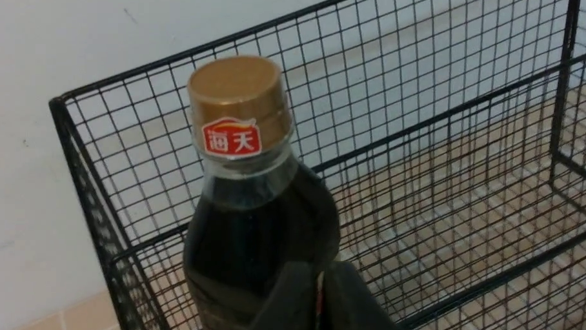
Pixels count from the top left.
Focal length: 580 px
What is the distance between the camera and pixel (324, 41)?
About 48.1 cm
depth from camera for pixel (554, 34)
About 59.5 cm
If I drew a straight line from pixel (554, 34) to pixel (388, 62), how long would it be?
About 20.2 cm
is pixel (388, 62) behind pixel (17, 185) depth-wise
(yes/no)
Yes
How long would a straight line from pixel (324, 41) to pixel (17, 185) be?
About 26.5 cm
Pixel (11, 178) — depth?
About 44.6 cm
